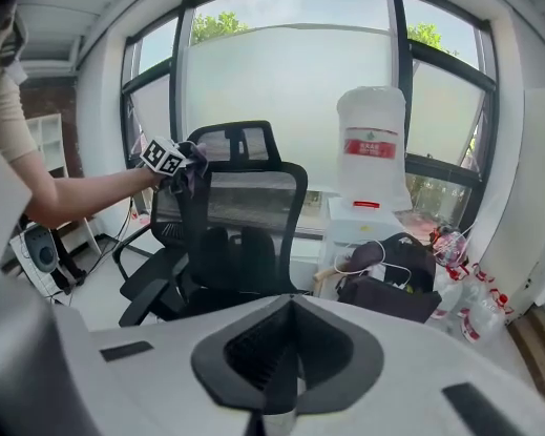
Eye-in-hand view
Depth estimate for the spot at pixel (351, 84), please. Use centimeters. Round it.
78 centimeters
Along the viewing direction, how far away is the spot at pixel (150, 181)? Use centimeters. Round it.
38 centimeters
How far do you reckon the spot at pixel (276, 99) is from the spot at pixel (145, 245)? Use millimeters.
1983 millimeters
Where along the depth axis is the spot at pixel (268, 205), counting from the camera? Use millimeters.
581 millimeters
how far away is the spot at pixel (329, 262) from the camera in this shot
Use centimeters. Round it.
65 centimeters
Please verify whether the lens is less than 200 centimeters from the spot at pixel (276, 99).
Yes
